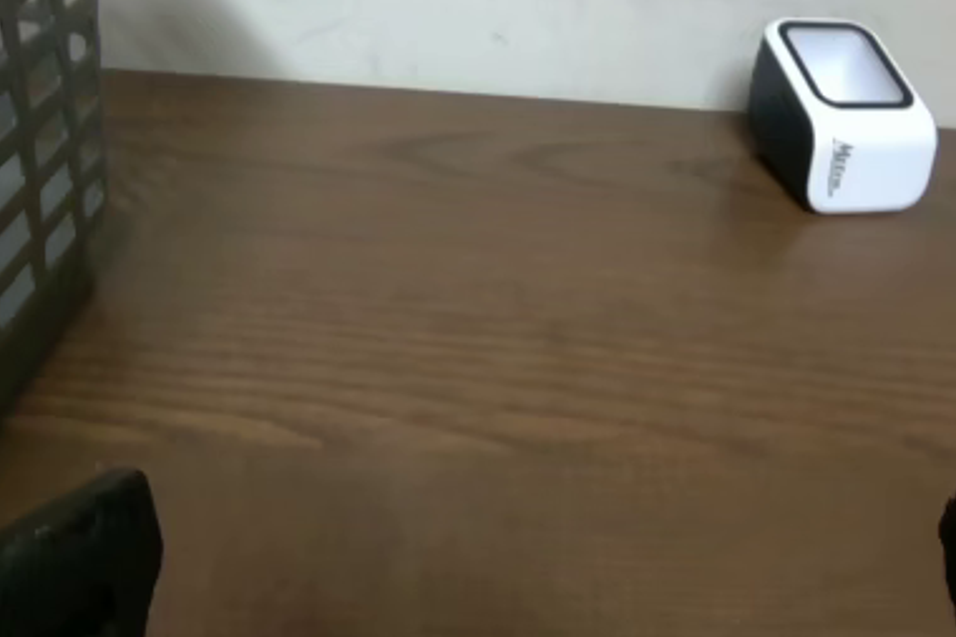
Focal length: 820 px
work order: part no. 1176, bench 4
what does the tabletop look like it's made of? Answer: brown wood
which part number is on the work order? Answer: the part number is 1176.
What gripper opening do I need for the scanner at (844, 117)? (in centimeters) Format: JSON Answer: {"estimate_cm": 11.9}
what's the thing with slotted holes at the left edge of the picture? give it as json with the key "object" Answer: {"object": "plastic basket"}
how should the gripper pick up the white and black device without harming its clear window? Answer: grip its sides, avoid the window
